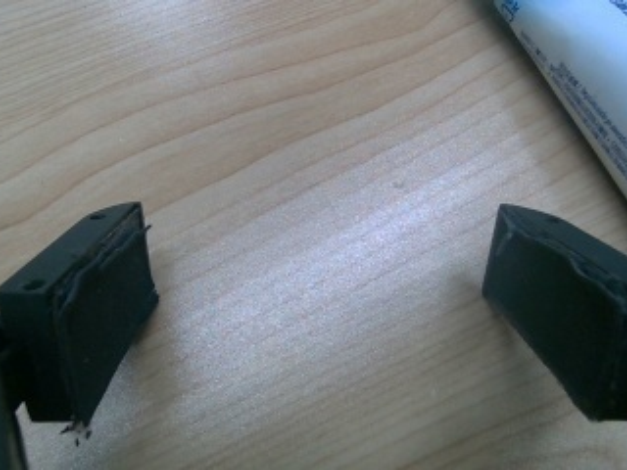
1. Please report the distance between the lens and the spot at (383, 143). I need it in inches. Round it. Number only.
5
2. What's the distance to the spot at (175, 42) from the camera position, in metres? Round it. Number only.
0.13
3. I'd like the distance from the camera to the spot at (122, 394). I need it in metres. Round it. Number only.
0.09
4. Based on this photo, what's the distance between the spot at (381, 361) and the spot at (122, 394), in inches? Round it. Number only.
2
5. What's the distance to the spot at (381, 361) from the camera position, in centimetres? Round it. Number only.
10
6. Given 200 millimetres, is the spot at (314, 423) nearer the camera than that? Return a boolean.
true
